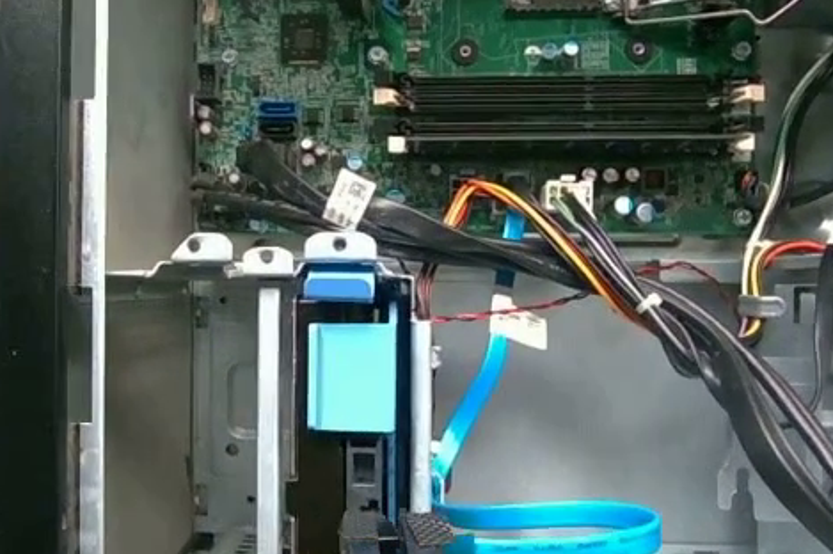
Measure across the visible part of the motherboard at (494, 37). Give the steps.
Real span ~ 24.5 cm
Opposite edges: (200, 34), (756, 41)
Span in pixels = sqrt((756 - 200)**2 + (41 - 34)**2) = 556 px
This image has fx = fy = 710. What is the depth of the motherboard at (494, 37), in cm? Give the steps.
Depth = focal length * real span / span in pixels = 710 * 24.5 / 556 = 31.3 cm
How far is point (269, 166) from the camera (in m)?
0.264
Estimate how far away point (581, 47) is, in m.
0.308
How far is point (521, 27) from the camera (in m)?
0.311
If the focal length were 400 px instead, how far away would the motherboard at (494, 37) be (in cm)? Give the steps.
Depth = focal length * real span / span in pixels = 400 * 24.5 / 556 = 17.6 cm
